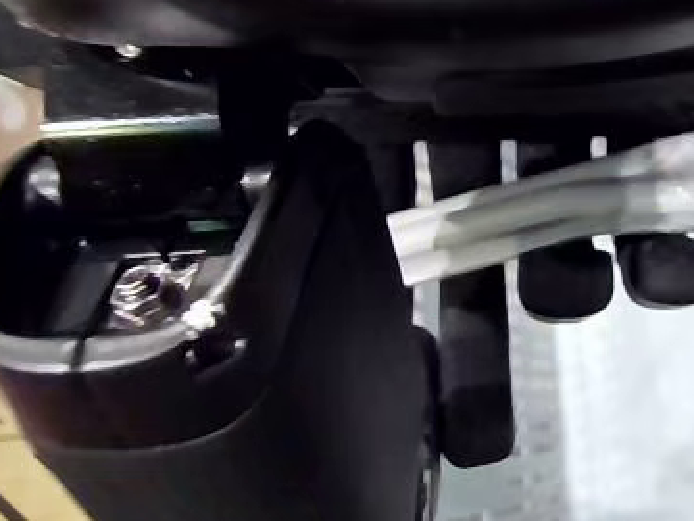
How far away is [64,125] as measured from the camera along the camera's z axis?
0.067 m

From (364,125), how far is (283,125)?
0.016 meters

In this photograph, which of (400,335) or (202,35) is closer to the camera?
(202,35)

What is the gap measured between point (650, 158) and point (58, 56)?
0.082 meters

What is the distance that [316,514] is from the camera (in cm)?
6.8

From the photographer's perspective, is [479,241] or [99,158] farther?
[479,241]

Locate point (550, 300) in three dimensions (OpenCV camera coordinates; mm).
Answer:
(42, 9, 117)

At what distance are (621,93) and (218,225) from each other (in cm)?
4.9

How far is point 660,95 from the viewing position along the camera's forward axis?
6.4 cm

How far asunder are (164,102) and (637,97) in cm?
5.5

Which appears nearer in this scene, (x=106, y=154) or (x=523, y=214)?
(x=106, y=154)

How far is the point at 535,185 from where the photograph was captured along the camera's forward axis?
92 mm

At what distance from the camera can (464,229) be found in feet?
0.330

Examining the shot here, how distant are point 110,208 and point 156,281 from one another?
1.2 cm

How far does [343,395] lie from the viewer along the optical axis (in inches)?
2.69

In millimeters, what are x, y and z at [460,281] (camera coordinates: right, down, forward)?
(22, 4, 109)

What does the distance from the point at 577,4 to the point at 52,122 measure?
56 millimetres

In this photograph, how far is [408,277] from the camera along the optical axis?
0.104 m

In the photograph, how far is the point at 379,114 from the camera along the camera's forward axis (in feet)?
0.258

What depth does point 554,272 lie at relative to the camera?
11.0cm

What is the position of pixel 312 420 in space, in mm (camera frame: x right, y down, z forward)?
(-3, 16, 63)
